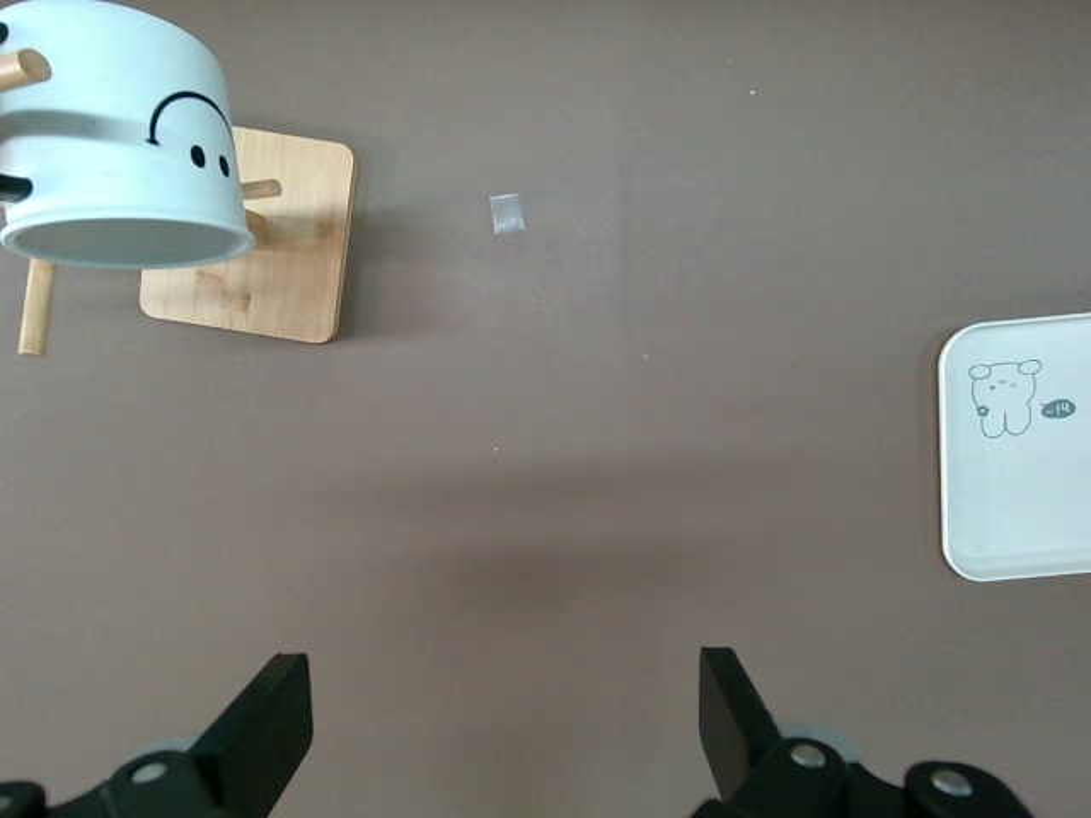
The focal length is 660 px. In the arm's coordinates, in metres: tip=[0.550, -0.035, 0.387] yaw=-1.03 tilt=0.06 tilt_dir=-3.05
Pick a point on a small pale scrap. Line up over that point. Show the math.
Small pale scrap: pixel (505, 205)
Going straight down, the gripper lands at: (550, 425)
Error right in the image ~ -0.033 m
Error up in the image ~ 0.178 m
Image right, in the arm's axes = (cos(yaw), sin(yaw)) = (cos(-1.03), sin(-1.03)) = (0.515, -0.857)
Image up, in the arm's axes = (-sin(yaw), cos(yaw)) = (0.857, 0.515)
Move = error right * image right + error up * image up = -0.033 * (0.515, -0.857) + 0.178 * (0.857, 0.515) = (0.136, 0.120) m
Goal = tip + move = (0.550, -0.035) + (0.136, 0.120) = (0.686, 0.085) m
Length of the move = sqrt(0.136**2 + 0.120**2) = 0.181 m
Lined up before moving (within 0.02 m)? 0.181 >= 0.02, so no
